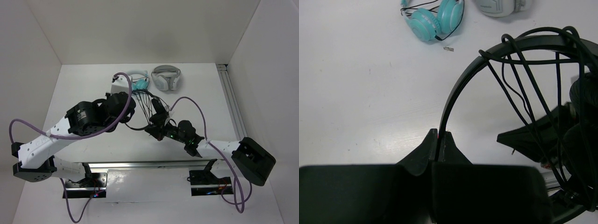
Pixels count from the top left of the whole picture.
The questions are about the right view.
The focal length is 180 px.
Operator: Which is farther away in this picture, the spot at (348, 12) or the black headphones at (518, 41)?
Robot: The spot at (348, 12).
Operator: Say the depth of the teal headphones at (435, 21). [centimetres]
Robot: Approximately 47.1 centimetres.
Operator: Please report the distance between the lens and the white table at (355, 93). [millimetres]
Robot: Approximately 522 millimetres.
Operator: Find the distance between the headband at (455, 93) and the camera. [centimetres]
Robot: Approximately 12.0 centimetres.
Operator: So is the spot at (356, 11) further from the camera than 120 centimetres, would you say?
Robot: No.
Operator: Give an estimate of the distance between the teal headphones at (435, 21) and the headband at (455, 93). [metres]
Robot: Approximately 0.419 metres.
